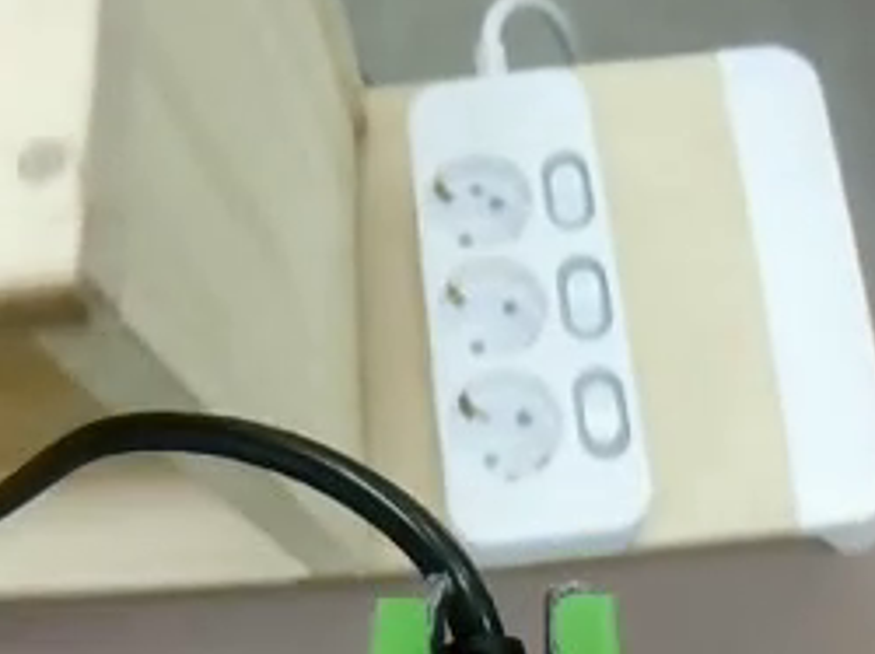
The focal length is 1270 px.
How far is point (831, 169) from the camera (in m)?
0.490
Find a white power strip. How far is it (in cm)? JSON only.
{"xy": [540, 417], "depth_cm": 42.6}
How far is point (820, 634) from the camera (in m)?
0.481
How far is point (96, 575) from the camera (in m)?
0.442
